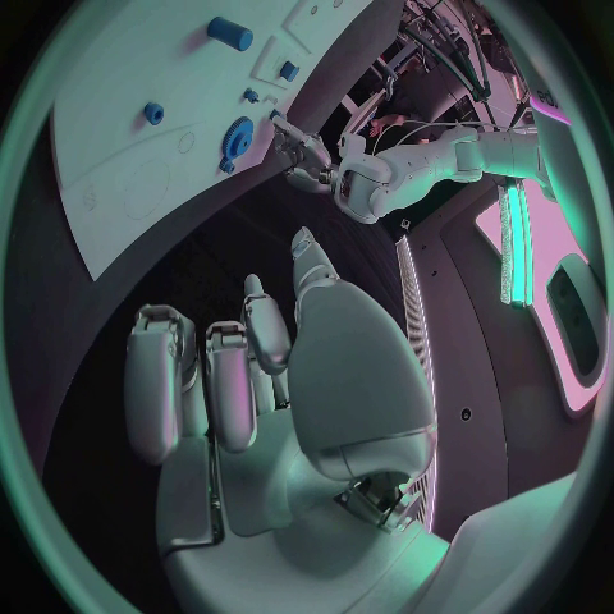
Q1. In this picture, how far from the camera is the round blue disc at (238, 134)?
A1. The depth of the round blue disc at (238, 134) is 195 mm.

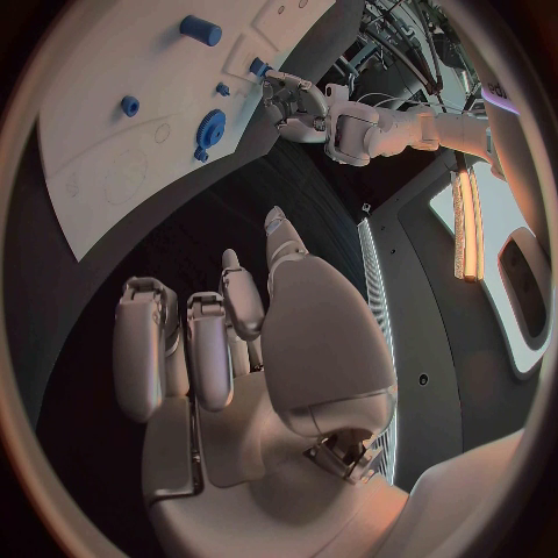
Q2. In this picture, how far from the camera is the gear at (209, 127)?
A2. The depth of the gear at (209, 127) is 191 mm.

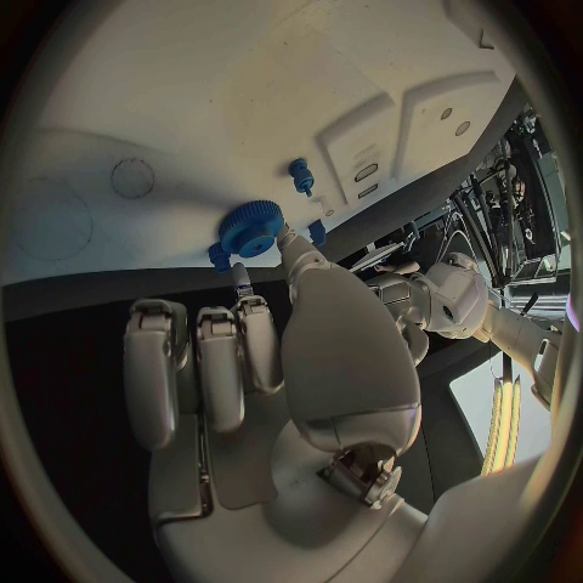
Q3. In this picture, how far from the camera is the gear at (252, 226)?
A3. The depth of the gear at (252, 226) is 127 mm.

